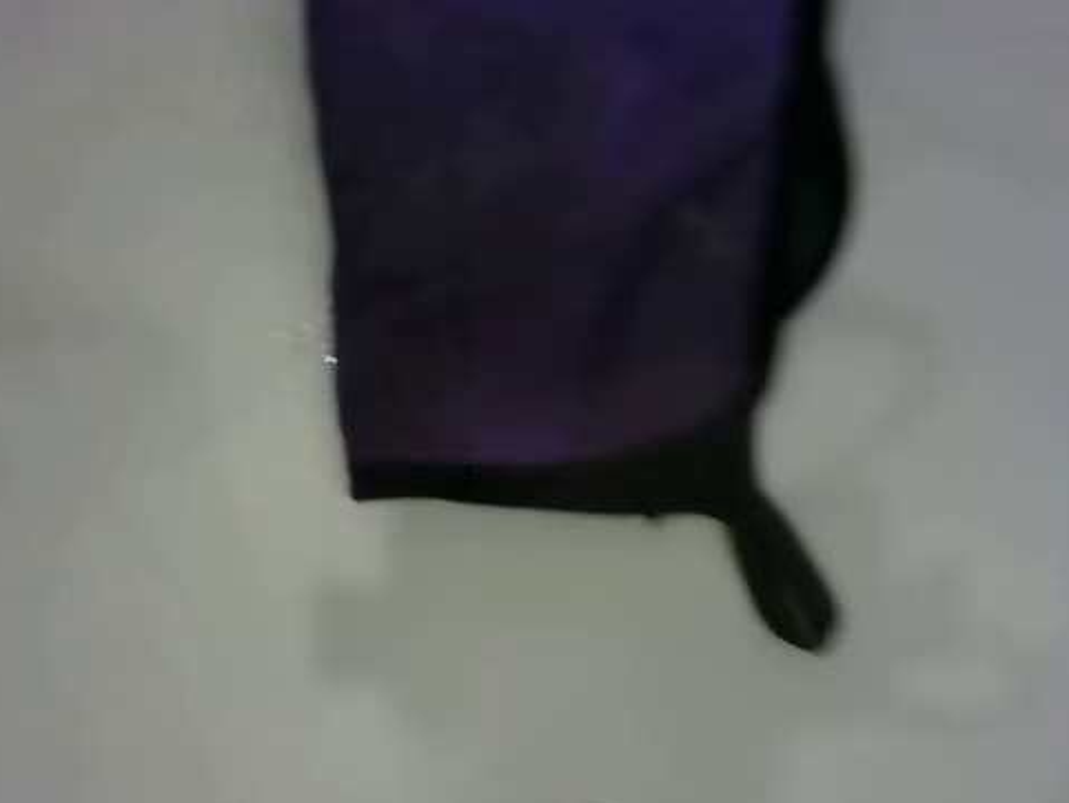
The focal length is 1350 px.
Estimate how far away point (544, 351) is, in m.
0.324
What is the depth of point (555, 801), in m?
0.347
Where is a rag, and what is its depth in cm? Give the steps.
Position in the image: (560, 225)
Opposite edges: (336, 326), (784, 326)
Size in the image = 784 − 336 = 448 px
Real size ≈ 11.1 cm
Depth = focal length × real size / size in the image = 1350 × 11.1 / 448 = 33.4 cm
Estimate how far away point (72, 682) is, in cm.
33.3
